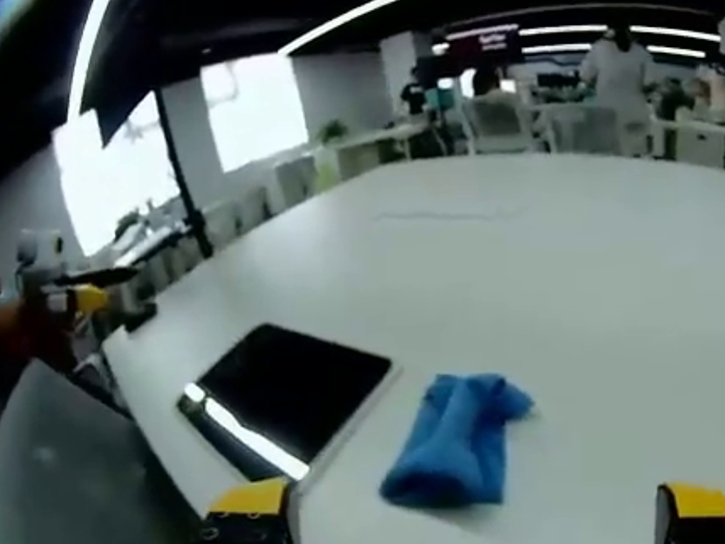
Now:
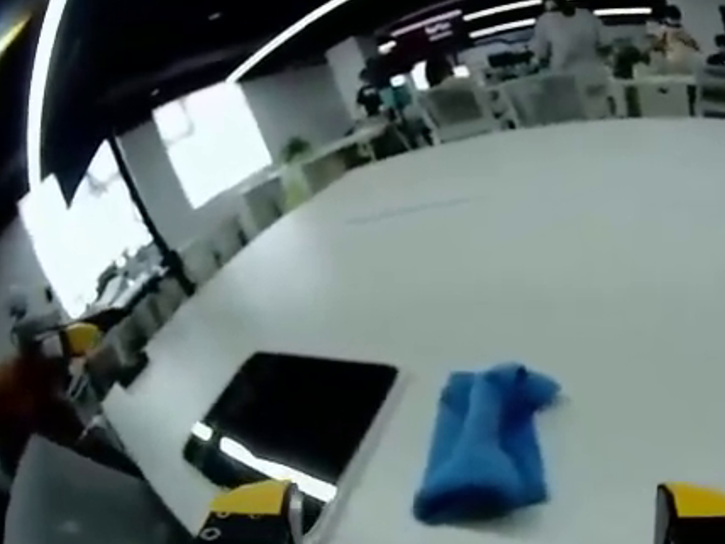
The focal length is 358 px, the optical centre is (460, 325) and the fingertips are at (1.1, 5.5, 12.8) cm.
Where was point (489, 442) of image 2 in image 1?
[461, 440]
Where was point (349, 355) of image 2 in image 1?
[351, 342]
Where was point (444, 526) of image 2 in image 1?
[407, 508]
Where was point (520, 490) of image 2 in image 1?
[481, 489]
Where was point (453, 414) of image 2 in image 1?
[433, 410]
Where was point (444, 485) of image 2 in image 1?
[413, 470]
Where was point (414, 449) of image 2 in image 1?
[392, 436]
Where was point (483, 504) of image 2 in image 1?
[445, 494]
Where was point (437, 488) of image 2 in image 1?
[406, 472]
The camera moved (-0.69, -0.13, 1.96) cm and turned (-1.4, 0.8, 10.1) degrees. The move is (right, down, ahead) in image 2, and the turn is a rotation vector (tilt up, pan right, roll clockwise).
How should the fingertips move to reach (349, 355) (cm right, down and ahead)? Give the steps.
Match in image 1: (351, 342)
Lens distortion: small
Corrected for the turn = (351, 342) rotated by (1.4, -0.8, -10.1) degrees = (350, 353)
Shift in y = 353 - 355 = -2 px, too small to triangulate
Depth ≈ 32.9 cm
Right of the camera ≈ -10.5 cm
Down from the camera ≈ 2.8 cm
From the fingertips = (right, down, depth) - fingertips = (-10.5, 2.8, 32.9) - (1.1, 5.5, 12.8) = (-11.6, -2.7, 20.1) cm
Between the fingers? no
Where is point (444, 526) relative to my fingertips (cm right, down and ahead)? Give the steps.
Match in image 1: (407, 508)
Lens distortion: large, but it has little effect on this depth
Corrected for the turn = (407, 508) rotated by (1.4, -0.8, -10.1) degrees = (434, 504)
Shift in y = 504 - 526 = -22 px
Pixels from centre = 504 - 325 = 179 px
Depth = (focal length · move down - pixels from centre · move ahead) / shift = (358 · (-0.13) - 179 · 1.96) / (-22) = (-46.54 - 350.84) / (-22) = -397.38 / (-22) = 18.1 cm
Right of the camera ≈ -0.9 cm
Down from the camera ≈ 11.4 cm
From the fingertips = (right, down, depth) - fingertips = (-0.9, 11.4, 18.1) - (1.1, 5.5, 12.8) = (-2.0, 5.9, 5.3) cm
Between the fingers? no
